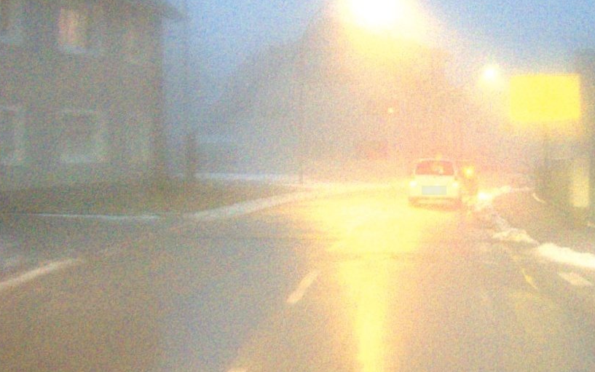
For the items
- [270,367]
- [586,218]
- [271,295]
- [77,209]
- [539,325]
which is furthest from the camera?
[539,325]

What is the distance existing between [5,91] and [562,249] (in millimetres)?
15769

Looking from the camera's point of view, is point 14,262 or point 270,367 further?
point 14,262

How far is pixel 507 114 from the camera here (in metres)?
46.3

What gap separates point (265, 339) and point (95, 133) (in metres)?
25.2

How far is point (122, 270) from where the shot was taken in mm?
14414

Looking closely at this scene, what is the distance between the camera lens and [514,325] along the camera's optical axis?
4634 cm

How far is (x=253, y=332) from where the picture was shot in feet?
31.8

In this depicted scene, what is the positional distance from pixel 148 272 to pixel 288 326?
15.4 ft

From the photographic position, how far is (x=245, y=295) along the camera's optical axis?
1211 cm

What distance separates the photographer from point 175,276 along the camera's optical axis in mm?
13749

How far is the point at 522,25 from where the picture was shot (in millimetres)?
45912

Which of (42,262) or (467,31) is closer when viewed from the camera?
(42,262)

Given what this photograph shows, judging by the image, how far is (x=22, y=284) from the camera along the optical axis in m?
13.4

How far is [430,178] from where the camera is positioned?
34192mm

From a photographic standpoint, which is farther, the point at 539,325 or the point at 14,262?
the point at 539,325

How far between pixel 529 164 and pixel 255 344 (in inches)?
1521

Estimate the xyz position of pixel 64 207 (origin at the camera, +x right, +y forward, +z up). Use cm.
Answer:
(-506, 2656, -43)

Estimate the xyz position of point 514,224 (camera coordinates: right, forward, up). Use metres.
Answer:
(3.85, 20.70, -0.67)

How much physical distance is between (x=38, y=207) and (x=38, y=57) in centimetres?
494

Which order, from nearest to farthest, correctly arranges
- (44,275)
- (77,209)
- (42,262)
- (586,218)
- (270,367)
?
(270,367) < (44,275) < (42,262) < (586,218) < (77,209)

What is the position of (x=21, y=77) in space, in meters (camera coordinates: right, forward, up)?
(-6.54, 28.98, 2.48)

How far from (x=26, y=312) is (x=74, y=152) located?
850 inches
